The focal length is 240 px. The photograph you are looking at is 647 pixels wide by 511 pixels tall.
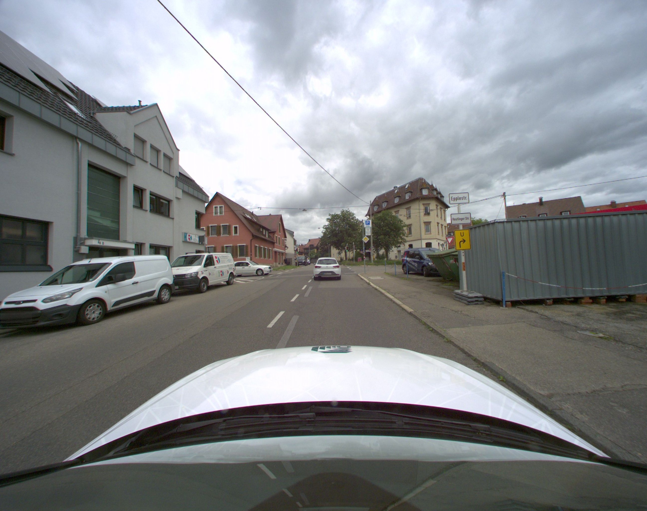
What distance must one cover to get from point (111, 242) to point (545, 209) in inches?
2780

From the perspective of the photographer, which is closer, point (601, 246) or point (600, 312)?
point (600, 312)

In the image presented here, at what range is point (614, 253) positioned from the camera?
610 cm

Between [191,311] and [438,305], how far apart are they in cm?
715

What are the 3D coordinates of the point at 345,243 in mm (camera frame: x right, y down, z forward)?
(3170, -1848, 44801)

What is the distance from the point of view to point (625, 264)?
19.8 feet

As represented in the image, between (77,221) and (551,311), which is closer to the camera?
(551,311)

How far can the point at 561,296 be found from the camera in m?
6.13

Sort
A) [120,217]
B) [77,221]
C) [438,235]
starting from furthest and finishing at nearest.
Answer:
[438,235] → [120,217] → [77,221]

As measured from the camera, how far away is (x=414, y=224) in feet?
146

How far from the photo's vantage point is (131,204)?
41.1 feet

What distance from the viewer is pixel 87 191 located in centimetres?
1035

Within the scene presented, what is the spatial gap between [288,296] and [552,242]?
807 centimetres

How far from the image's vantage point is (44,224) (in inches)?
353

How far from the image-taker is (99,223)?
37.0 feet

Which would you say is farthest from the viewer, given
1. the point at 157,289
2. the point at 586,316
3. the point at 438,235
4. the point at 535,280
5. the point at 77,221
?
the point at 438,235

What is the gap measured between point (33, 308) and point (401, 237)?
38.3 metres

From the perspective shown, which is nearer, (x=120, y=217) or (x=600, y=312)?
(x=600, y=312)

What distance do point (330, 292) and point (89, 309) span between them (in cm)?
738

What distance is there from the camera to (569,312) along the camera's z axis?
5.29 meters

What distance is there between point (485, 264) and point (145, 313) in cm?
982

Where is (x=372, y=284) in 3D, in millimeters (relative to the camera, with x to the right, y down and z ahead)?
(2258, 1510, 12340)

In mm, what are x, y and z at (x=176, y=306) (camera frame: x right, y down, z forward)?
(-5099, 1723, 8124)
